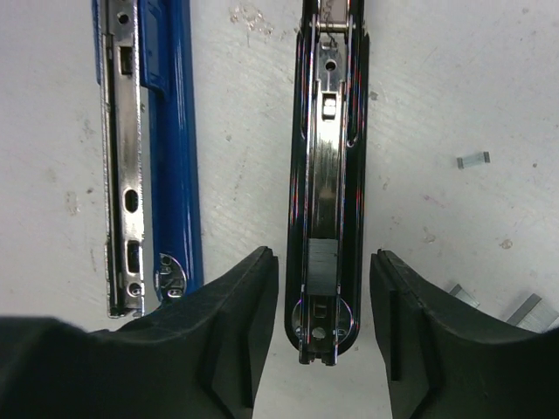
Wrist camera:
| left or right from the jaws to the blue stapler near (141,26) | left |
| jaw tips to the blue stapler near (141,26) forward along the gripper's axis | 65 mm |
